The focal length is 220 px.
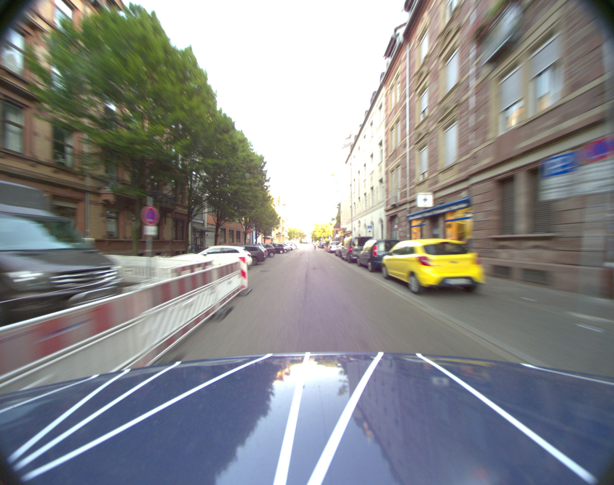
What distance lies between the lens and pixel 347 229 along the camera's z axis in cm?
3872

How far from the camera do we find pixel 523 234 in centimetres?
669

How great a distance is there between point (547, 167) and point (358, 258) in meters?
9.48

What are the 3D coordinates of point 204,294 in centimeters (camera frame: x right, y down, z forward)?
(-204, 98, 423)

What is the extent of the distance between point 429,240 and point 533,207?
579cm

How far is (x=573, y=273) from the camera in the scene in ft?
17.6

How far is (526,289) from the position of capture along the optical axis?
6.46m

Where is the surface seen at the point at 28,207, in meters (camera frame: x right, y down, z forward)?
(-6.30, -0.84, 4.85)

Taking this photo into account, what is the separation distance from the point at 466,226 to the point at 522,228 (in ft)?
11.7

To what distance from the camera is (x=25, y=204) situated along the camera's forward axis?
4872 mm

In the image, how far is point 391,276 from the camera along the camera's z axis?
755cm

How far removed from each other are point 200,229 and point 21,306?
22877 mm

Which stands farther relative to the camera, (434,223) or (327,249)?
(327,249)

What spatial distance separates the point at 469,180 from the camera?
9.02m

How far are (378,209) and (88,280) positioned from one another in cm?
2073

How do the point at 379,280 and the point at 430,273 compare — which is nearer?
the point at 430,273

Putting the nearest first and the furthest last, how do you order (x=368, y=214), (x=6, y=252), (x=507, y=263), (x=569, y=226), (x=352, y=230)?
(x=6, y=252)
(x=569, y=226)
(x=507, y=263)
(x=368, y=214)
(x=352, y=230)

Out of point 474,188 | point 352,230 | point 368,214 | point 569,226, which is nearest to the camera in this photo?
point 569,226

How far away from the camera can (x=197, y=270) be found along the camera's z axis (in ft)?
19.5

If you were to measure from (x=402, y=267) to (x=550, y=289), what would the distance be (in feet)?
12.5

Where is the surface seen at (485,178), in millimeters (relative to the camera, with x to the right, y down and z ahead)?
(6651, -2477, 8075)

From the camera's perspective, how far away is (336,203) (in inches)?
2240
